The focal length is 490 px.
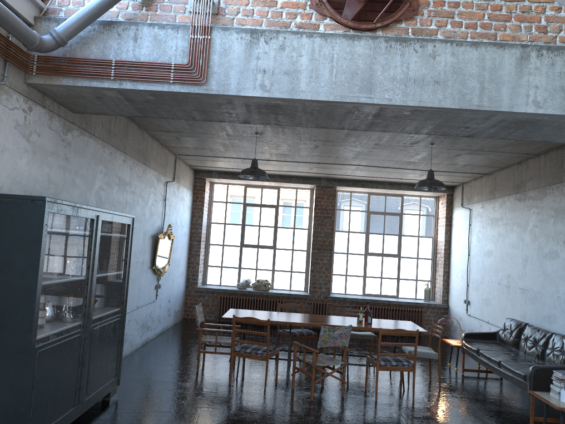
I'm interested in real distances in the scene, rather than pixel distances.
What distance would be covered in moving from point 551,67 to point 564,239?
3.76 meters

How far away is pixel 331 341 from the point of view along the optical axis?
263 inches

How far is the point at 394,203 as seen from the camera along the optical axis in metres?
13.7

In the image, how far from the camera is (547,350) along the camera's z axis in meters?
7.02

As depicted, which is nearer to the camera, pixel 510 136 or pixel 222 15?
pixel 222 15

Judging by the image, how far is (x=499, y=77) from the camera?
469cm

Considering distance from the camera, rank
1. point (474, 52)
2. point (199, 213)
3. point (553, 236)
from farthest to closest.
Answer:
point (199, 213), point (553, 236), point (474, 52)

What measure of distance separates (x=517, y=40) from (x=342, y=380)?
469 centimetres

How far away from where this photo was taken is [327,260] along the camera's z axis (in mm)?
12893

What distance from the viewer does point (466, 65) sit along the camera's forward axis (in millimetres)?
4704

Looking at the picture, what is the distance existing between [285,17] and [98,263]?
3288mm

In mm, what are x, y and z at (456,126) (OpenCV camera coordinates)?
(1873, -920, 5316)

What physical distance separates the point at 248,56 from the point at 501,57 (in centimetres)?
242

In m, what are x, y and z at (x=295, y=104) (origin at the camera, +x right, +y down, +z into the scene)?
(0.12, -1.07, 4.90)

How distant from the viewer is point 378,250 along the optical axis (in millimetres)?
13664

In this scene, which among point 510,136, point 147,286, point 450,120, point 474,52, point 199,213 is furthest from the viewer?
point 199,213

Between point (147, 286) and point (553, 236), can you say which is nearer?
point (553, 236)

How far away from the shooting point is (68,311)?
4781mm

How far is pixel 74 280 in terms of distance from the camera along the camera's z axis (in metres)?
4.87

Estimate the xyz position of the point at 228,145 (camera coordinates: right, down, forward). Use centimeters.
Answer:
(-105, -128, 953)

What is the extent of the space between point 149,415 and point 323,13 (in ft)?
15.5

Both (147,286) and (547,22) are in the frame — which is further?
(147,286)

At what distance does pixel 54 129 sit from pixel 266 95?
247cm
